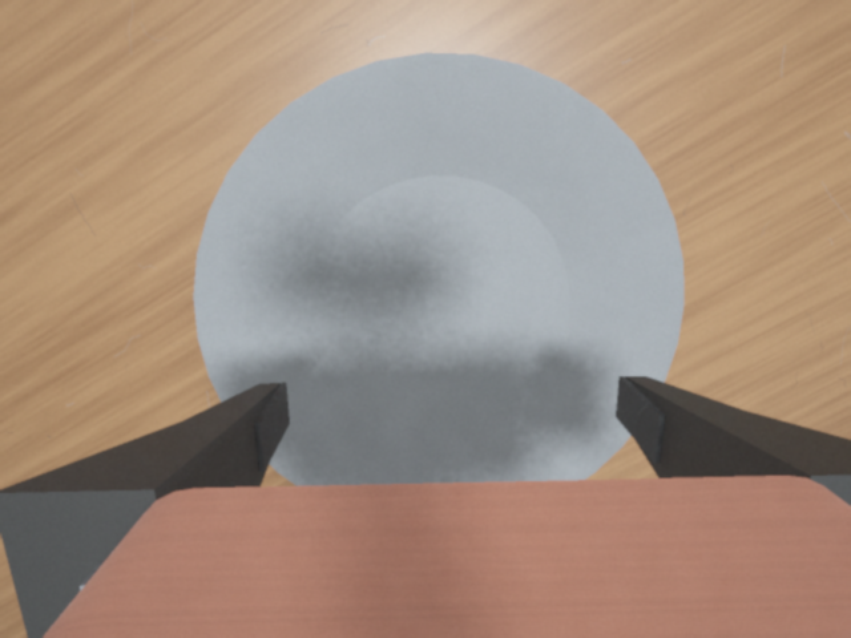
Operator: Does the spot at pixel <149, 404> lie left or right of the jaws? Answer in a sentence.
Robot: To bring the tool in line with the spot at pixel <149, 404>, nudge it left.
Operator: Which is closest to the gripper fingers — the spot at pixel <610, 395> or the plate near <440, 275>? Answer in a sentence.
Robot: Comparing distances from the fingertips to the spot at pixel <610, 395> and to the plate near <440, 275>, the shorter one belongs to the plate near <440, 275>.
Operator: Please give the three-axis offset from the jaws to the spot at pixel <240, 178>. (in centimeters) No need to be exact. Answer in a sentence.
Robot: In gripper coordinates, the offset from the fingertips to the spot at pixel <240, 178> is 9 cm left, 7 cm up and 8 cm forward.
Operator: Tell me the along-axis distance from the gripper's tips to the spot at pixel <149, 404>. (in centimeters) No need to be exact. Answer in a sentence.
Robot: The forward offset of the spot at pixel <149, 404> from the gripper's fingertips along the approach axis is 10 cm.
